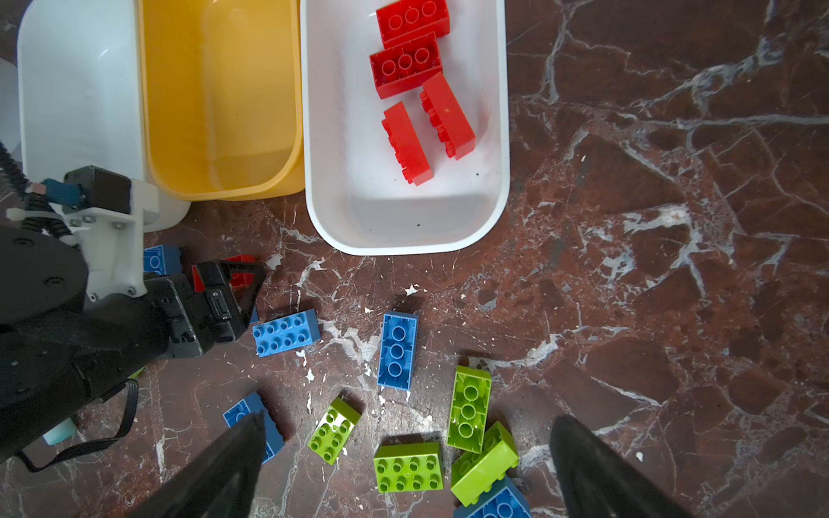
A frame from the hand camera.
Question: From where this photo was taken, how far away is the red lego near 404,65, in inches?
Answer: 10.9 inches

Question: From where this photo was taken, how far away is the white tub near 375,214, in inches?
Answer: 11.7 inches

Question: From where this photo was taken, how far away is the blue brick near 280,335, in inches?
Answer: 11.9 inches

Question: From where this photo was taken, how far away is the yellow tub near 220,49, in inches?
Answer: 13.1 inches

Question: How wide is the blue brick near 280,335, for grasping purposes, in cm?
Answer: 3.1 centimetres

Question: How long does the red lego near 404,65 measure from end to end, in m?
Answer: 0.064 metres

